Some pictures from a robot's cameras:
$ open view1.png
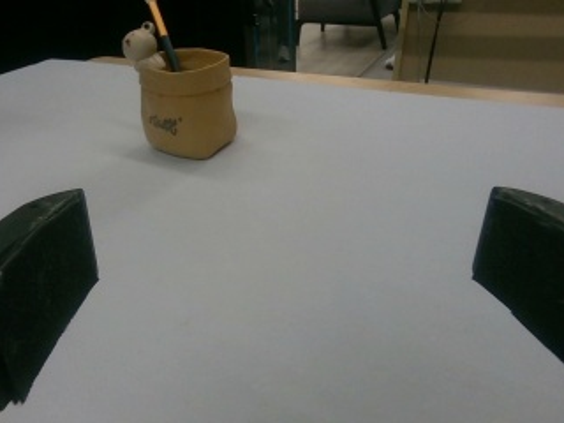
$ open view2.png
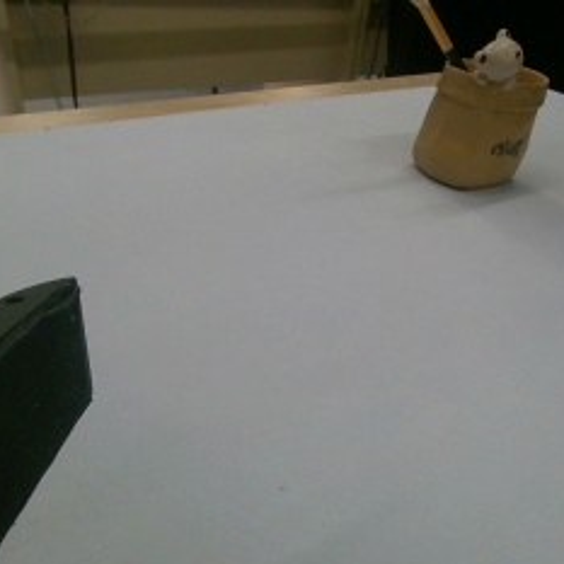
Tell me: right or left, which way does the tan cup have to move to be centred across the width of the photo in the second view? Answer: left
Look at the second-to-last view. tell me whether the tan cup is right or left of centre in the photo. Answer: left
